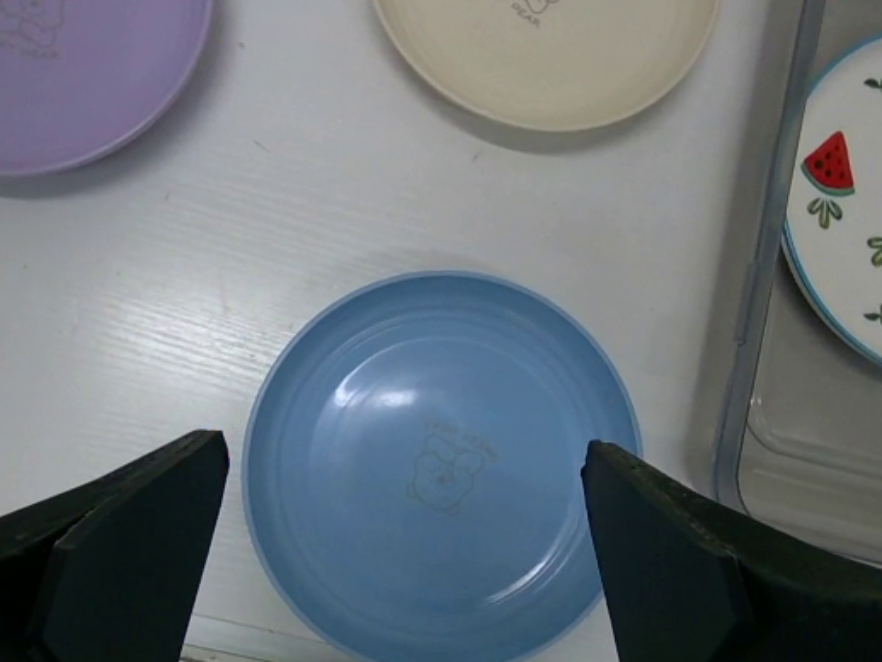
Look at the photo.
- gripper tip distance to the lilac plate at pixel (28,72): 328 millimeters.
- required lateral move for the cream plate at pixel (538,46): Right.
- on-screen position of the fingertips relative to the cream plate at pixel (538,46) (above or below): Below.
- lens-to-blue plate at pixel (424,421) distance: 348 millimeters.
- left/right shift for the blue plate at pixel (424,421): Right: 4 millimeters.
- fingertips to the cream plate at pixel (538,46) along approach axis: 299 millimeters.
